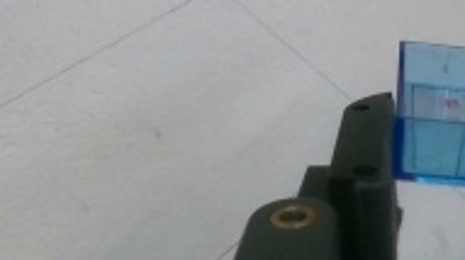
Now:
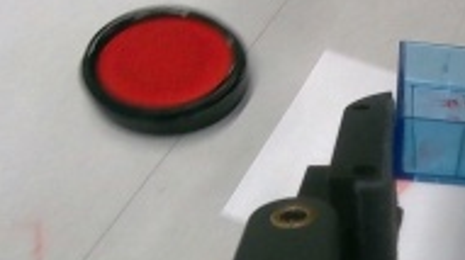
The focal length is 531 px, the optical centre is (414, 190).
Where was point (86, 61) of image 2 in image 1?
out of view
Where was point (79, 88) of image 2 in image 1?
out of view
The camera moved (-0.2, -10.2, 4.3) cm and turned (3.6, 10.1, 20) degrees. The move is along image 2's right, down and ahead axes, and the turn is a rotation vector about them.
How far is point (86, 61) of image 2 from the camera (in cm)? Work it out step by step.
In image 1: out of view, so can't triangulate
Estimated depth ≈ 22.4 cm
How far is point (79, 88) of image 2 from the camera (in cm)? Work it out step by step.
In image 1: out of view, so can't triangulate
Estimated depth ≈ 23.3 cm
